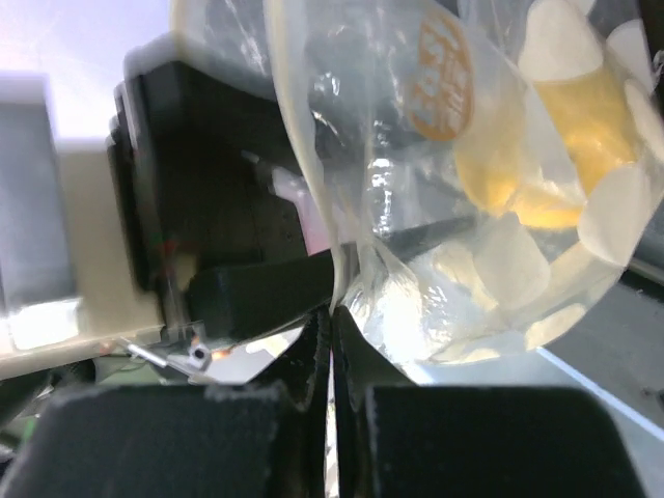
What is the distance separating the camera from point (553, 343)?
1.066 feet

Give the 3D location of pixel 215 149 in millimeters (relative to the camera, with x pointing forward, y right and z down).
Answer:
(140, -42, -36)

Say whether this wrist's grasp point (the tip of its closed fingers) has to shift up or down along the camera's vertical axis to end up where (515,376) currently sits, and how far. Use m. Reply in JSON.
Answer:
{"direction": "down", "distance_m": 0.104}

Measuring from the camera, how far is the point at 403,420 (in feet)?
0.106

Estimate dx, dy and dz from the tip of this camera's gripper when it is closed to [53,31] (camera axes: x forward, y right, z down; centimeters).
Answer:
(45.5, -42.3, -35.3)

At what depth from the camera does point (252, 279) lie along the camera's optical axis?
0.117 m

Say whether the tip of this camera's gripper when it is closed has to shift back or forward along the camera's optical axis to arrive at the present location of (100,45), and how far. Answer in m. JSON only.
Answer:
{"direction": "forward", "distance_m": 0.495}

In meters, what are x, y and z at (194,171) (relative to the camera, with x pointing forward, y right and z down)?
(0.128, -0.045, -0.026)

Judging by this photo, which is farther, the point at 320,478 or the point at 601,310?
the point at 601,310

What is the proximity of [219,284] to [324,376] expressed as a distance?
4.3 centimetres

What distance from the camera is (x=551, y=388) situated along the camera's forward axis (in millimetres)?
34

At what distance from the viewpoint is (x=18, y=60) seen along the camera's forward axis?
60.0 cm

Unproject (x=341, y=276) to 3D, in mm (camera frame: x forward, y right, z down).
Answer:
(137, 2, 8)

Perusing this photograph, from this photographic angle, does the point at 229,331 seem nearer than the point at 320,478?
No

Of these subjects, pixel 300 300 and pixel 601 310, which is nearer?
pixel 300 300

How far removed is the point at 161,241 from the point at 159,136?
31 millimetres

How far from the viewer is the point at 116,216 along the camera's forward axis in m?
0.111

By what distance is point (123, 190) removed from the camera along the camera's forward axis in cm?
11.5

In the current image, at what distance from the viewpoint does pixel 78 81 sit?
653 mm

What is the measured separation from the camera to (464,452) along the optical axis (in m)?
0.031

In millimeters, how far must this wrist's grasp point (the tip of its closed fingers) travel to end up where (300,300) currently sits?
22

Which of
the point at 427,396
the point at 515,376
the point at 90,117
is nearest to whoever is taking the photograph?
the point at 427,396

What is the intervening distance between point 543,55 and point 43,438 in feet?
0.777

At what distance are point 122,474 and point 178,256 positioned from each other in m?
0.093

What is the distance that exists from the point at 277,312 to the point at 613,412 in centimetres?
32.1

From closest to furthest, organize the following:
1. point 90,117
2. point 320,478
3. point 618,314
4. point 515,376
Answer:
point 320,478, point 618,314, point 515,376, point 90,117
